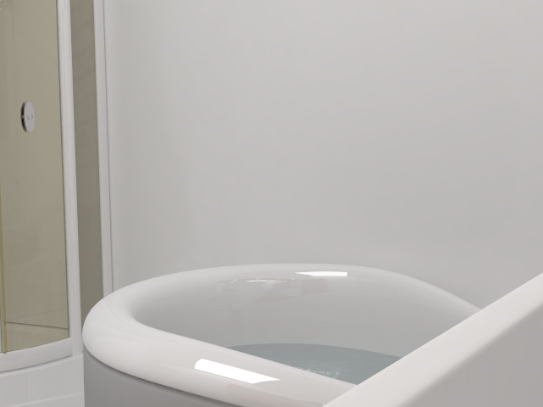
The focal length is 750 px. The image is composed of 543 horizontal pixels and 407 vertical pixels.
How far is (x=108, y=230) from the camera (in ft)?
9.61

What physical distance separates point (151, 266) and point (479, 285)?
1255 mm

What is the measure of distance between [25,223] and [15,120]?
359 mm

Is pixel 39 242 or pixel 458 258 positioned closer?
pixel 458 258

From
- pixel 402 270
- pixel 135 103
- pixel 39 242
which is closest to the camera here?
pixel 402 270

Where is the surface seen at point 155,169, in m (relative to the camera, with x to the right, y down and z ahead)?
(-0.44, -0.13, 2.79)

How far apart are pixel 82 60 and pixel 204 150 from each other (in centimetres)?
59

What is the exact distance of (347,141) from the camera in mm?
2334

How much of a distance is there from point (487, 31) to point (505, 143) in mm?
308

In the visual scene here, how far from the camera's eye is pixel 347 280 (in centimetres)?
221

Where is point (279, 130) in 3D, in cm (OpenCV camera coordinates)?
(3, -24, 247)

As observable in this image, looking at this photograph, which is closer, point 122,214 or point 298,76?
point 298,76

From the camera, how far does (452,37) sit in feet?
6.96

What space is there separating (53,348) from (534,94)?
182 centimetres

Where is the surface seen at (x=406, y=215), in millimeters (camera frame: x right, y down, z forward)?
(397, 36, 2250)

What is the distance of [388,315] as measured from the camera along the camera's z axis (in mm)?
2137

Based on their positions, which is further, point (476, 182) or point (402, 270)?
point (402, 270)

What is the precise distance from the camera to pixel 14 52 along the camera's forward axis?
2.52 m

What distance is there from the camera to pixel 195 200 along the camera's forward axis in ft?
8.85

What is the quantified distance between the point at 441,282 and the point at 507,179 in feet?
1.17

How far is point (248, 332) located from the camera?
2209mm

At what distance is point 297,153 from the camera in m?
2.44

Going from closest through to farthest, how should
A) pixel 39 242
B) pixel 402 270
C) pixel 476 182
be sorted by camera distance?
pixel 476 182
pixel 402 270
pixel 39 242
